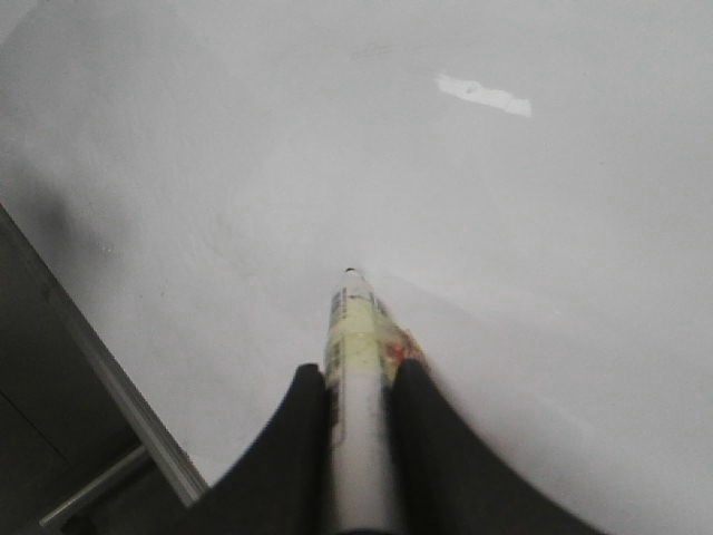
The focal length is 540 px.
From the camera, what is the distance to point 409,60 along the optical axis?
0.187m

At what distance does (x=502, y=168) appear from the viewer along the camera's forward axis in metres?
0.163

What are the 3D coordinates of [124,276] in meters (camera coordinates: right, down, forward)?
(-0.149, 0.013, 0.346)

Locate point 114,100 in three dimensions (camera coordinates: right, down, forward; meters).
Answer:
(-0.160, -0.101, 0.356)

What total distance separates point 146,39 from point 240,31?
0.339 ft

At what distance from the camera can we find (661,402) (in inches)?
5.38

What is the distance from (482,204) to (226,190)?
141 mm

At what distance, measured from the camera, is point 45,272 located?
448 millimetres

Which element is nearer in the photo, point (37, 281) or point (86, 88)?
point (86, 88)

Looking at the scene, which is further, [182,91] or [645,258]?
[182,91]

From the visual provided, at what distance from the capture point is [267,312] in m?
0.243

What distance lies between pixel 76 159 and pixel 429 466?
15.81 inches

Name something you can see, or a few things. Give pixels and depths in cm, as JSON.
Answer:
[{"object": "marker", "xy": [358, 334], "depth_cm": 12.6}]

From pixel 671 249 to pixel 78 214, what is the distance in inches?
15.17

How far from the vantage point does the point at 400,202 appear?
19.0 cm

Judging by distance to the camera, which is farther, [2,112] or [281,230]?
[2,112]

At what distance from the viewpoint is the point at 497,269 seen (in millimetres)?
166

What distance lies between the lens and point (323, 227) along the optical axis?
0.218 meters
